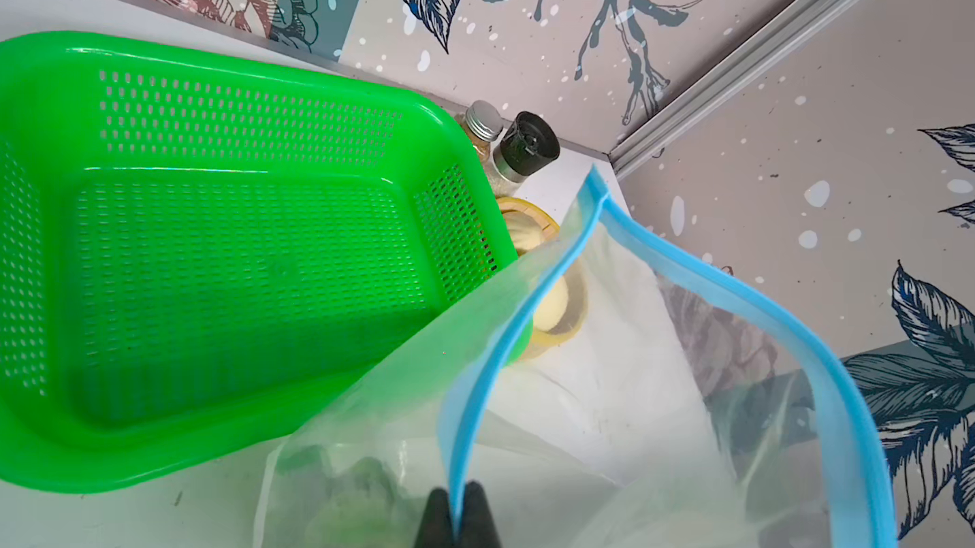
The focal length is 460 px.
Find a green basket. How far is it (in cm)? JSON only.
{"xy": [213, 227], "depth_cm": 38.8}
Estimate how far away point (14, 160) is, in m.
0.28
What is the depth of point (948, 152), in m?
0.55
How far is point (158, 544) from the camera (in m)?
0.28
